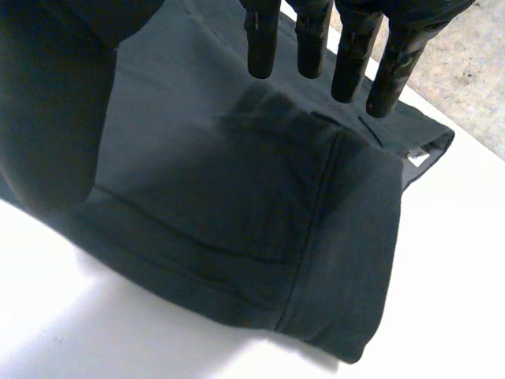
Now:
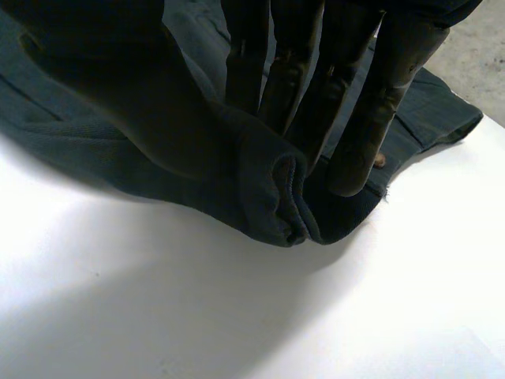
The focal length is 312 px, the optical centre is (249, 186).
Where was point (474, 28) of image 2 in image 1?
[445, 44]
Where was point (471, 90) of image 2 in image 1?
[443, 100]
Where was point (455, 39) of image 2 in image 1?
[429, 52]
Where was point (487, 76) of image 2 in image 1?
[457, 89]
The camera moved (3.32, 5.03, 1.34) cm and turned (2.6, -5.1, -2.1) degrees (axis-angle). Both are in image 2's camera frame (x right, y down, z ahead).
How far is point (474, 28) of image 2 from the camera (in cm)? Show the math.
In image 1: (445, 44)
Lens distortion: small
Corrected for the turn = (445, 44) rotated by (-2.6, 5.1, 2.1) degrees = (487, 60)
Shift in y = 60 - 28 = 32 px
Pixels from centre = 60 - 186 = -126 px
Depth = (focal length * move down - pixels from centre * move ahead) / shift = (312 * 5.03 - (-126) * 1.34) / 32 = (1569.36 - (-168.84)) / 32 = 1738.2 / 32 = 54.3 cm
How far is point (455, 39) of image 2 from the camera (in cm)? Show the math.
In image 1: (429, 52)
Lens distortion: small
Corrected for the turn = (429, 52) rotated by (-2.6, 5.1, 2.1) degrees = (469, 69)
Shift in y = 69 - 39 = 30 px
Pixels from centre = 69 - 186 = -117 px
Depth = (focal length * move down - pixels from centre * move ahead) / shift = (312 * 5.03 - (-117) * 1.34) / 30 = (1569.36 - (-156.78)) / 30 = 1726.14 / 30 = 57.5 cm
